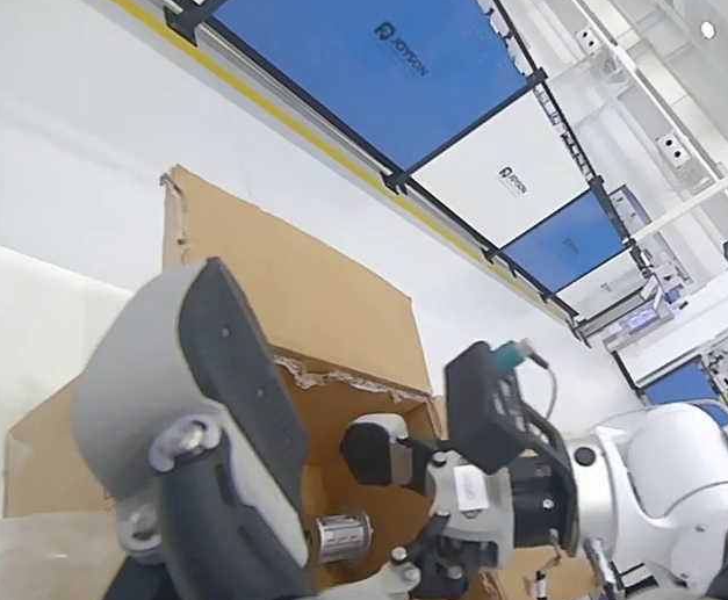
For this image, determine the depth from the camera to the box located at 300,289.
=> 0.48 m.
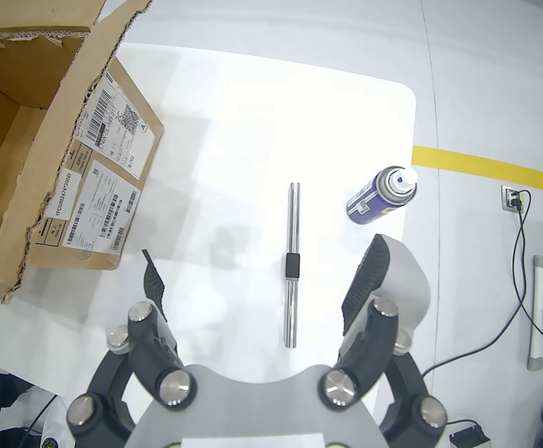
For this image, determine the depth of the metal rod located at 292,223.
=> 0.31 m.
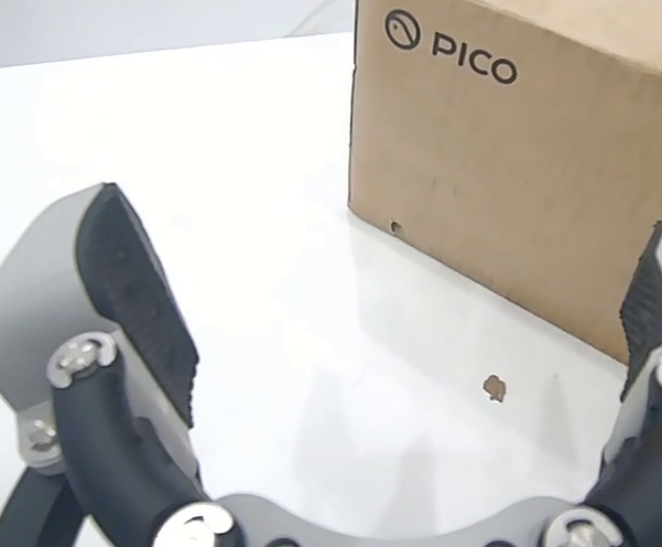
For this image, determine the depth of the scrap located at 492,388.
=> 0.27 m.
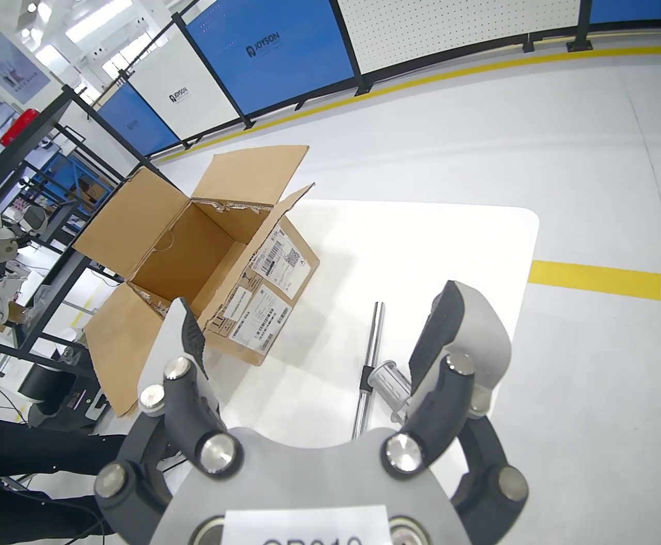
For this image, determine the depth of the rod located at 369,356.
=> 0.36 m.
